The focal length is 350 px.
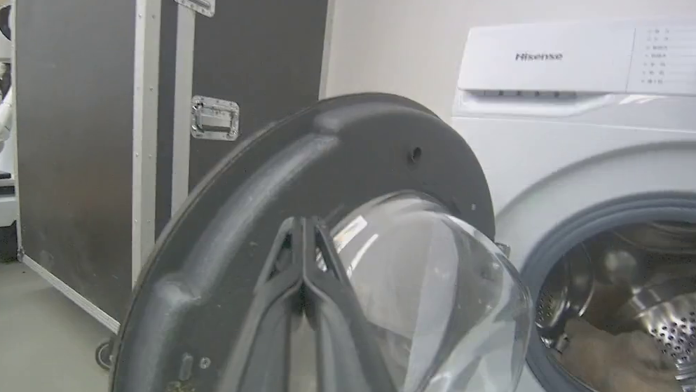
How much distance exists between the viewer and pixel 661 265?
47.4 centimetres

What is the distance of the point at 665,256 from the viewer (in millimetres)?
469

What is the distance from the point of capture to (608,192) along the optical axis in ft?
1.518

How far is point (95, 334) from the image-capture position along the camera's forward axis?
969 mm

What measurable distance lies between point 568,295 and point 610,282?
0.057 metres

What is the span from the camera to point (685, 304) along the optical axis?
0.467m

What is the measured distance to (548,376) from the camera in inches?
20.50

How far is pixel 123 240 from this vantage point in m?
0.691

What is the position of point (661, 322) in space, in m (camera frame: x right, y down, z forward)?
(0.421, 0.171, 0.481)

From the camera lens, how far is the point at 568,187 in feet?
1.598

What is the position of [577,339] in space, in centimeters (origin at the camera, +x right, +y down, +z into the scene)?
(33.8, 21.3, 52.7)

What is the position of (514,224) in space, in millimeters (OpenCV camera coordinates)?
(238, 42, 517)

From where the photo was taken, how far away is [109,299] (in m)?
0.743
